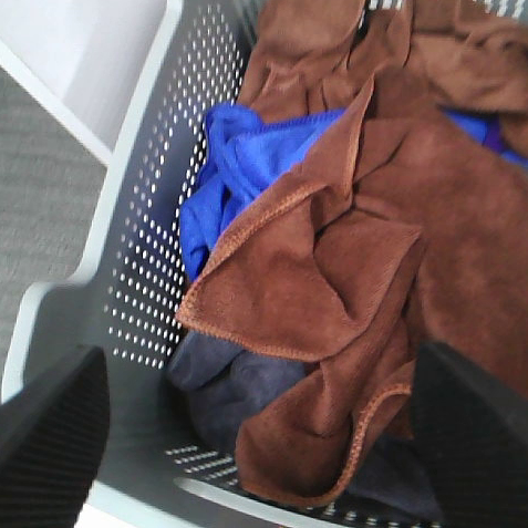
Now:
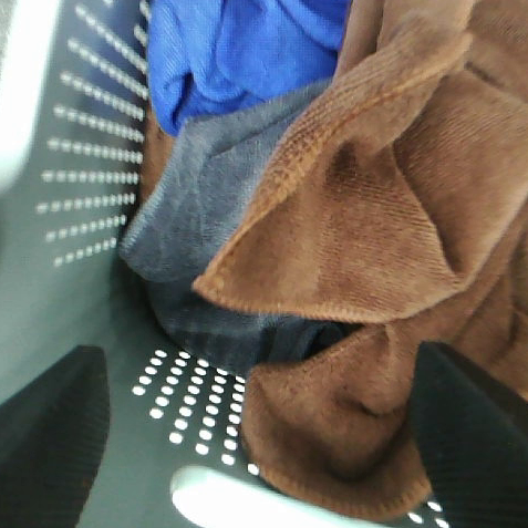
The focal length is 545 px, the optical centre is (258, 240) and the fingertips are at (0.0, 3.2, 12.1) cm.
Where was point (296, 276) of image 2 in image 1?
[245, 321]
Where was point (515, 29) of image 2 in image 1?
[393, 189]
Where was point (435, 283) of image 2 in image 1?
[341, 328]
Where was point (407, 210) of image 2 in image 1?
[318, 284]
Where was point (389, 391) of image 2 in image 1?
[329, 414]
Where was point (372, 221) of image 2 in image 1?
[297, 293]
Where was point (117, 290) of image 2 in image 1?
[166, 405]
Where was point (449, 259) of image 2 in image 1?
[349, 312]
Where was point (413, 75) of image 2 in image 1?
[287, 200]
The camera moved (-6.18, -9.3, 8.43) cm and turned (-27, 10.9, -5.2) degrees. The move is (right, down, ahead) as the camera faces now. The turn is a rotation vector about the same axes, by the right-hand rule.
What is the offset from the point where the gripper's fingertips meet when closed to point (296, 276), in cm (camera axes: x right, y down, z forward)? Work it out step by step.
In image 1: (245, 321)
Lens distortion: small
Corrected for the turn = (245, 321) rotated by (27, -10.9, 5.2) degrees = (139, 49)
Parallax in y = 49 − 276 = -227 px
Pixels from centre = 49 − 240 = -191 px
Depth = (focal length × move down − pixels from centre × move ahead) ÷ parallax = (545 × (-9.3) − (-191) × 8.43) ÷ (-227) = (-5068.5 − (-1610.13)) ÷ (-227) = -3458.37 ÷ (-227) = 15.2 cm
Right of the camera = (x − centre x) × depth ÷ focal length = (296 − 258) × 15.2 ÷ 545 = 1.1 cm
Down from the camera = (y − centre y) × depth ÷ focal length = (276 − 240) × 15.2 ÷ 545 = 1.0 cm
Offset = (right, down, depth) − fingertips = (1.1, 1.0, 15.2) − (0.0, 3.2, 12.1) = (1.1, -2.2, 3.1) cm
Would closing now pinch that exact spot? no
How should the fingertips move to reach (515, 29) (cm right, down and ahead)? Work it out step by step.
In image 1: (393, 189)
Lens distortion: small
Corrected for the turn = (393, 189) rotated by (27, -10.9, 5.2) degrees = (316, -88)
Parallax in x = 316 − 515 = -199 px
Pixels from centre = 316 − 258 = 58 px
Depth = (focal length × move right − pixels from centre × move ahead) ÷ parallax = (545 × (-6.18) − 58 × 8.43) ÷ (-199) = (-3368.1 − 488.94) ÷ (-199) = -3857.04 ÷ (-199) = 19.4 cm
Right of the camera ≈ 9.0 cm
Down from the camera ≈ -7.4 cm
Offset = (right, down, depth) − fingertips = (9.0, -7.4, 19.4) − (0.0, 3.2, 12.1) = (9.0, -10.6, 7.3) cm
Would closing now pinch that exact spot? no
